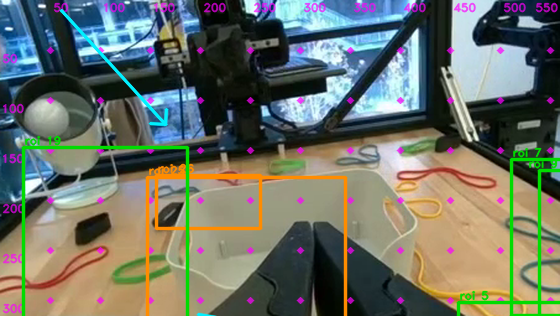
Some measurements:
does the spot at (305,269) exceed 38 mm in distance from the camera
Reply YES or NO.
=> YES
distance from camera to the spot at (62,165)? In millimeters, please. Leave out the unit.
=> 636
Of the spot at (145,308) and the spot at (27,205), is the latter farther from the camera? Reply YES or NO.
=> YES
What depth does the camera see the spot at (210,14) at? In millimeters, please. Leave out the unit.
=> 567
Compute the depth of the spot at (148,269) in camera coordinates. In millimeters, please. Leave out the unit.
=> 431
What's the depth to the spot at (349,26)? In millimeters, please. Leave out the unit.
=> 2752
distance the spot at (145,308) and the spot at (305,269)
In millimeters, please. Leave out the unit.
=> 341
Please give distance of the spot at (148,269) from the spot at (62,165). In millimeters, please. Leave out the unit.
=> 310
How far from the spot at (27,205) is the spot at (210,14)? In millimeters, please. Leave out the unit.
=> 412
